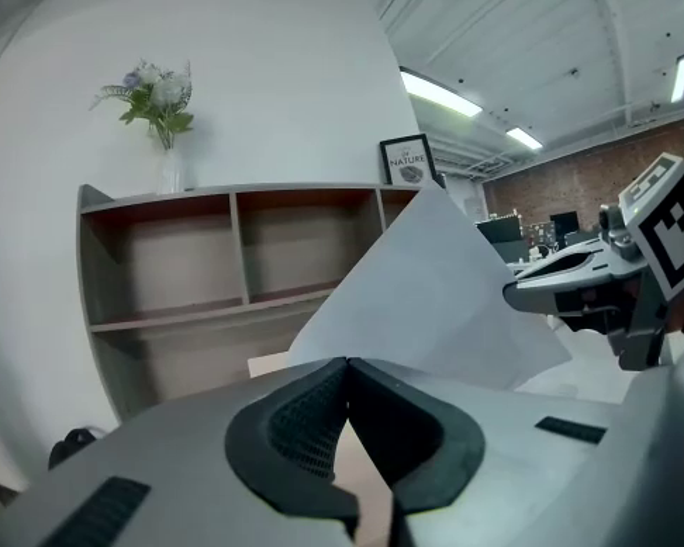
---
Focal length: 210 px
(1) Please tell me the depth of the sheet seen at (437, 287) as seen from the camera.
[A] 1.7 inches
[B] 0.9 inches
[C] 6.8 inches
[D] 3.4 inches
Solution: [C] 6.8 inches
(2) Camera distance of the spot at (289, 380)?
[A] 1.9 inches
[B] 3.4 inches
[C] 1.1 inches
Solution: [B] 3.4 inches
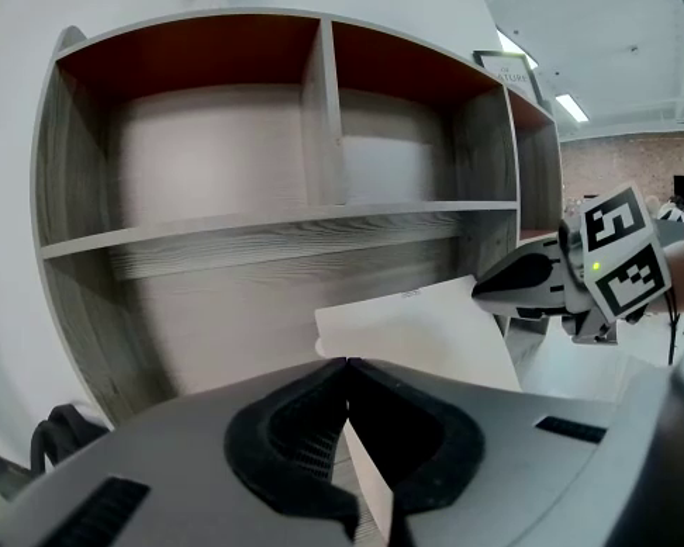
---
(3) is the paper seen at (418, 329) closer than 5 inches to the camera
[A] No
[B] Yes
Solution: [A] No
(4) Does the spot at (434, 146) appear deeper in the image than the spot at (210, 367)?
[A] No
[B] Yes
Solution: [B] Yes
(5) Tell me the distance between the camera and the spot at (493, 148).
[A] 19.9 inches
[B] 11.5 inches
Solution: [B] 11.5 inches
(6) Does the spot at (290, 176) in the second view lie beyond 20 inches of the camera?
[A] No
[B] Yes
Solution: [A] No
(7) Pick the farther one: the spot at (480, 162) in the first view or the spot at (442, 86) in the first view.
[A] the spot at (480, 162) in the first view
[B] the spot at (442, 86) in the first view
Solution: [A] the spot at (480, 162) in the first view
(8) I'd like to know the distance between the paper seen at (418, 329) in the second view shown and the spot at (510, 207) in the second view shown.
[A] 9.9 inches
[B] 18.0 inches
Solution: [A] 9.9 inches
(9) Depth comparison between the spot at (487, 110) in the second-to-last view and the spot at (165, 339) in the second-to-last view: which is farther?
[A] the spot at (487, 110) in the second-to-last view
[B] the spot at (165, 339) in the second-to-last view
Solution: [A] the spot at (487, 110) in the second-to-last view
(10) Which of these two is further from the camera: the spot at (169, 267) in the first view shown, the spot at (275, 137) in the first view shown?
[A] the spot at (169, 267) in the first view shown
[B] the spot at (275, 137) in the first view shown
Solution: [B] the spot at (275, 137) in the first view shown
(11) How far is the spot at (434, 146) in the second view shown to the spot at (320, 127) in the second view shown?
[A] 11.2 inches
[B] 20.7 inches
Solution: [A] 11.2 inches
